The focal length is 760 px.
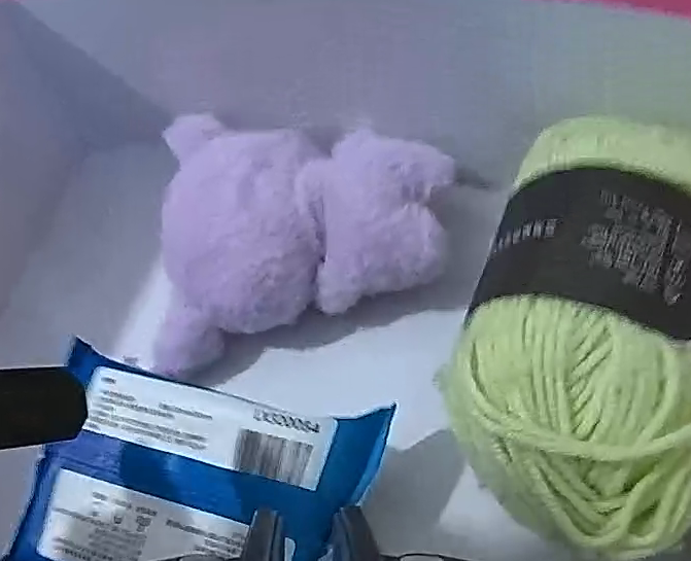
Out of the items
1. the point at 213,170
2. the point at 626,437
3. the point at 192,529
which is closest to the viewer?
the point at 626,437

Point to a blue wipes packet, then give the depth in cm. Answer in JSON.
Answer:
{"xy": [193, 466], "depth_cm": 21.6}

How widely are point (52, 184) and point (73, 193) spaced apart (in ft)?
0.034

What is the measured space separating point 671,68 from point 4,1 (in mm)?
231

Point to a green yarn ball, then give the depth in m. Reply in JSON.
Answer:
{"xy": [616, 342], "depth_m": 0.160}

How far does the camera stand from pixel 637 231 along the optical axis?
17.2 centimetres

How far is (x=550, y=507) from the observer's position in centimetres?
15.9

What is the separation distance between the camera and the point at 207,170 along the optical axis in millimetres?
258

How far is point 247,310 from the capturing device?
0.804ft

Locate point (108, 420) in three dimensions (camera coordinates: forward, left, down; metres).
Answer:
(0.231, 0.074, 0.043)

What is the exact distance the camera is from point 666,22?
0.588 ft

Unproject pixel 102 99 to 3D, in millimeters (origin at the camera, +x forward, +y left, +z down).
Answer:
(295, 97, -75)

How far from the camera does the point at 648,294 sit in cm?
16.4

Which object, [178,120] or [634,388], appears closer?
[634,388]

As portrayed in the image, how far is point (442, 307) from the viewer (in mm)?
252

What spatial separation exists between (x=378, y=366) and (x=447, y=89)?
0.090 metres

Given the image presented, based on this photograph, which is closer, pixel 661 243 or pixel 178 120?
pixel 661 243

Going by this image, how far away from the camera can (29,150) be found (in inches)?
11.28

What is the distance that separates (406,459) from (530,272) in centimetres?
7.9

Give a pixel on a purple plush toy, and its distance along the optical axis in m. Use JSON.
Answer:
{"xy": [284, 228], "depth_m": 0.243}
